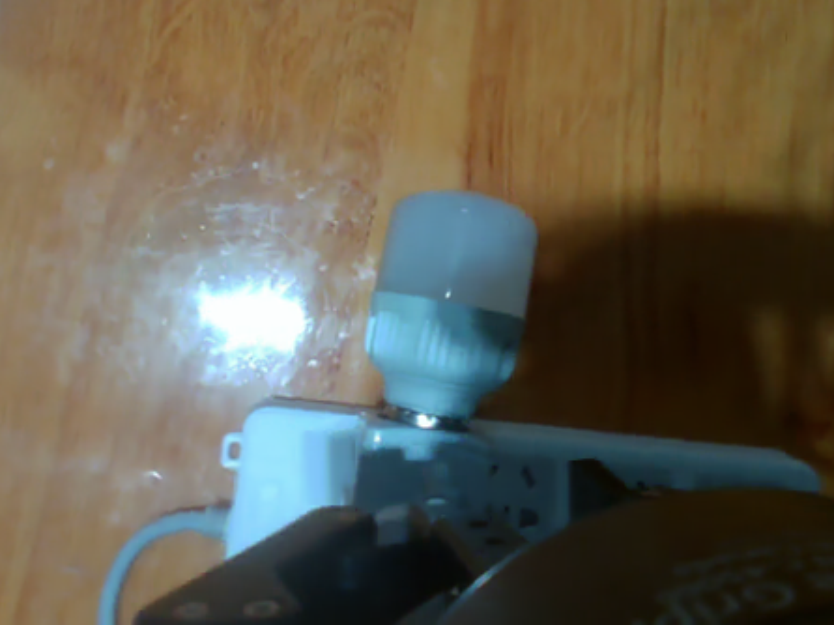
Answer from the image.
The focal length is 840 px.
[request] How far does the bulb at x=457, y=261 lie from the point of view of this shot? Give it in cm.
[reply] Around 25.1 cm
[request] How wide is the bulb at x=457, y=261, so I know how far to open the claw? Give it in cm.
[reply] Around 4.6 cm
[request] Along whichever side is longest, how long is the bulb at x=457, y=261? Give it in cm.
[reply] Around 7.2 cm
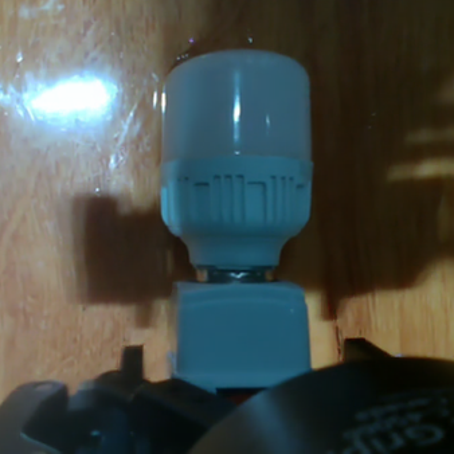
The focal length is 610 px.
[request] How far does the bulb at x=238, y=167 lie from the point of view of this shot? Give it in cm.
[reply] Around 17.9 cm
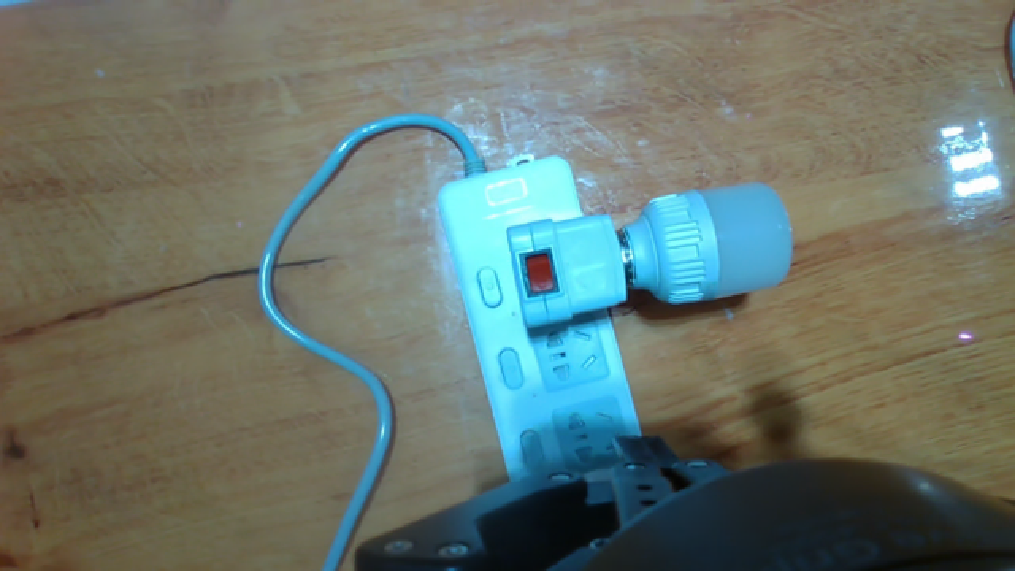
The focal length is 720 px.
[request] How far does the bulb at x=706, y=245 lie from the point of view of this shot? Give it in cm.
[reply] Around 29.8 cm
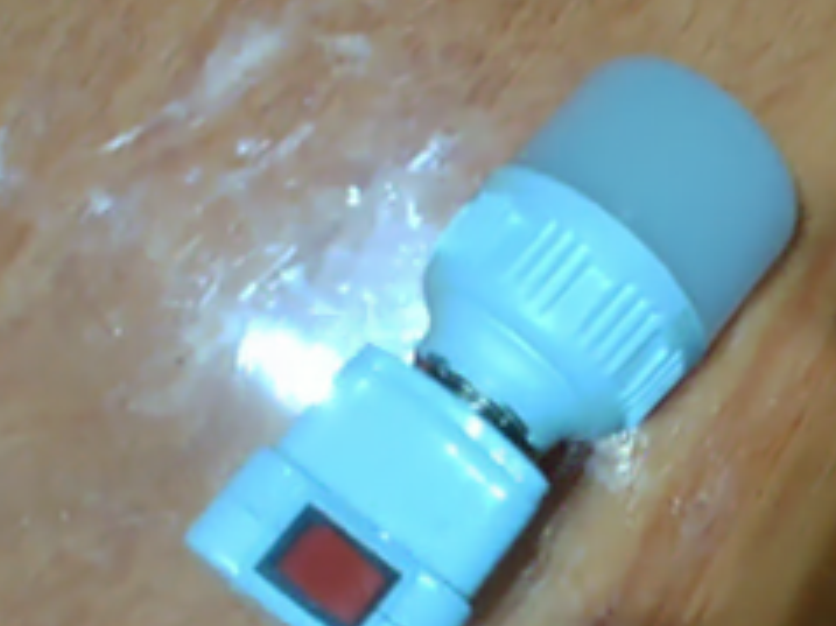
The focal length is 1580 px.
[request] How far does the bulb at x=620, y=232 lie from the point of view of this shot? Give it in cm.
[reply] Around 25.8 cm
